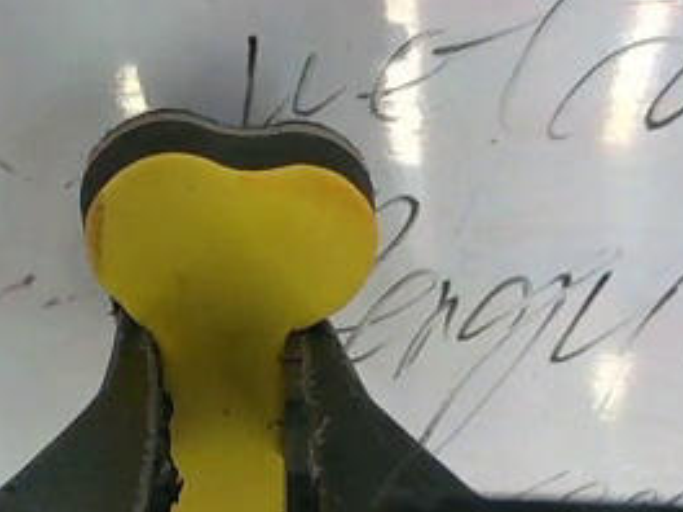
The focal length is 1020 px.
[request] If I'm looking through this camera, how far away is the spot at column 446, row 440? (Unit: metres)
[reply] 0.207 metres
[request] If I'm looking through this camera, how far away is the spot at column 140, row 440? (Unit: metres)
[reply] 0.096 metres
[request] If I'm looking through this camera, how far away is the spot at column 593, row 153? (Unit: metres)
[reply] 0.170 metres
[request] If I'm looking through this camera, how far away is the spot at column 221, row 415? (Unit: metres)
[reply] 0.135 metres
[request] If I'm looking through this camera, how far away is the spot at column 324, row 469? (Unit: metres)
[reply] 0.090 metres
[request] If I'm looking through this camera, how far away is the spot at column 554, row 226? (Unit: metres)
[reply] 0.178 metres
